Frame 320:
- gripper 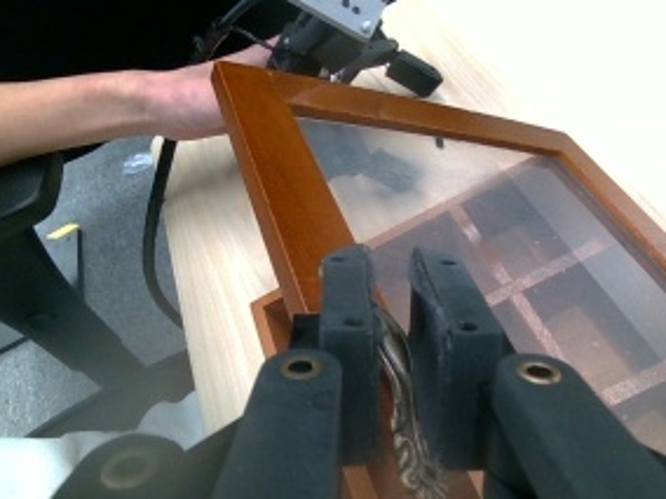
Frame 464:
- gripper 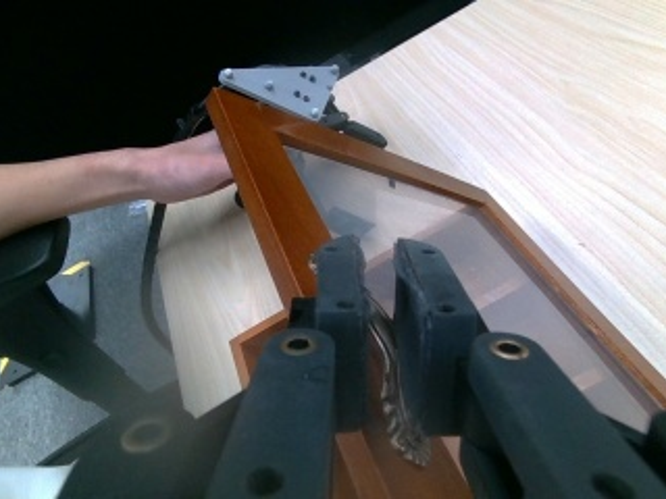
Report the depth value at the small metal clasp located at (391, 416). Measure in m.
Approximately 0.097 m.
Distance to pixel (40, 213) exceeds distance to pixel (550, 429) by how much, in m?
Roughly 0.327 m farther from the camera.
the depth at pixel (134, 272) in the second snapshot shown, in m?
About 1.474 m from the camera.
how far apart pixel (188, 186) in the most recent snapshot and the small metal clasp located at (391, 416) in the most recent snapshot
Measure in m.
My estimate is 0.308 m.
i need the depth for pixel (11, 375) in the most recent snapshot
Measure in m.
Looks like 1.388 m.
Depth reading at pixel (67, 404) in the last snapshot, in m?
Maybe 1.268 m.
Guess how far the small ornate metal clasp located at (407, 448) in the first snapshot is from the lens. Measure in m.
Around 0.095 m.
